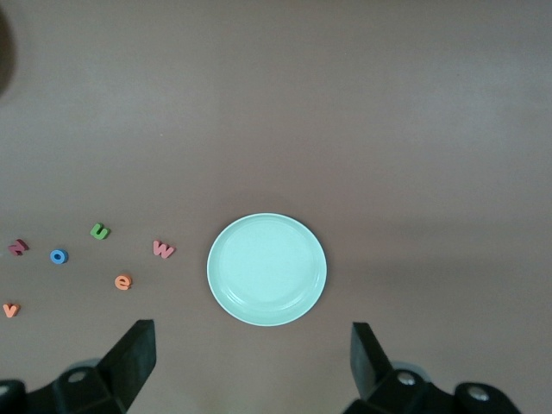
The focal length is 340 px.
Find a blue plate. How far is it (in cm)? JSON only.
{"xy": [267, 260], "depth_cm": 57.2}
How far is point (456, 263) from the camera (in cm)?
57.5
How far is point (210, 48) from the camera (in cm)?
51.7
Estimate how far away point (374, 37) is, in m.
0.513
